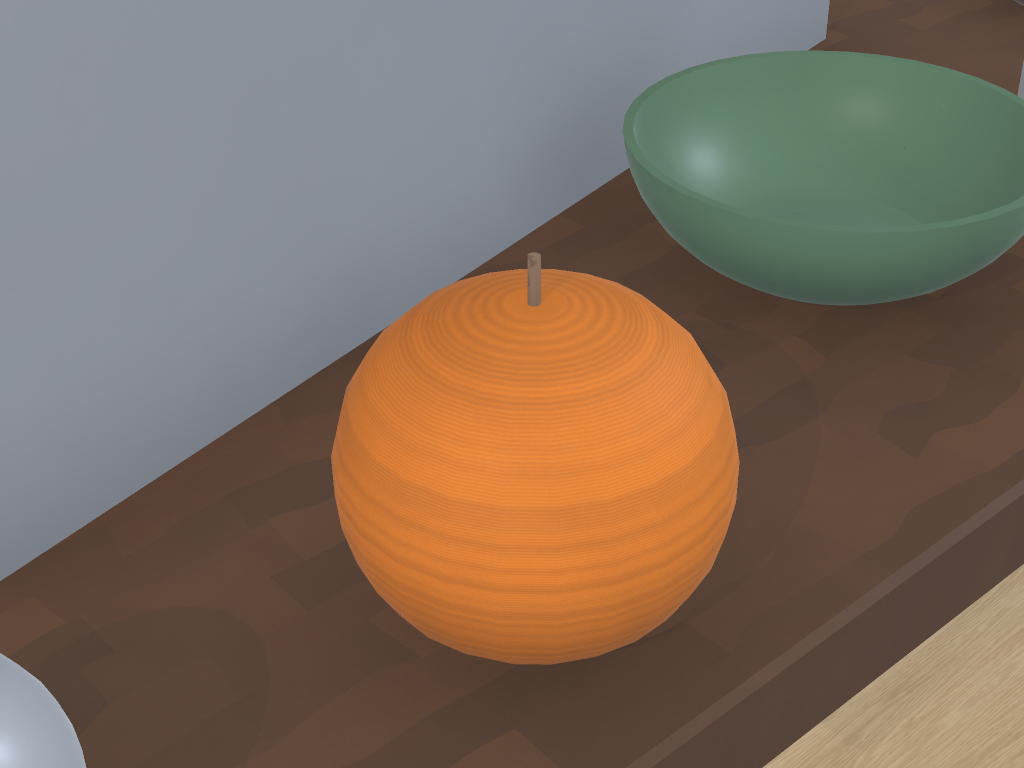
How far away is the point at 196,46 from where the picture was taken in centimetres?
34.0

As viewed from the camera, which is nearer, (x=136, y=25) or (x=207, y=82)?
(x=136, y=25)

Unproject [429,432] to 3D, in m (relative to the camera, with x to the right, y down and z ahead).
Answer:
(-0.015, 0.009, 0.280)

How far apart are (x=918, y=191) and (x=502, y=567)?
254mm

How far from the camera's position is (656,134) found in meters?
0.47

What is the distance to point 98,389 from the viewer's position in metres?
0.35

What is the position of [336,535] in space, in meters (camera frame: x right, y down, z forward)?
(-0.040, 0.035, 0.355)

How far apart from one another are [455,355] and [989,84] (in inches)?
9.93

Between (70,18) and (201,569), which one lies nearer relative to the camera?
(70,18)

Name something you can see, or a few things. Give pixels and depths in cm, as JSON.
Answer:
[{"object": "bowl", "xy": [832, 171], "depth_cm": 49.0}]

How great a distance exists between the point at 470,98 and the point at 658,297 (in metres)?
0.08

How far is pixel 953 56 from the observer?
592mm

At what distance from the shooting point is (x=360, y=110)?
392 mm

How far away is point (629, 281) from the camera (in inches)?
17.77

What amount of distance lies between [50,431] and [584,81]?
0.684 feet

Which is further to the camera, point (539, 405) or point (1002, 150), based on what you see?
point (1002, 150)

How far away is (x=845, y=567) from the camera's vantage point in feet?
1.13

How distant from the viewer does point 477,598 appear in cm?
28.3
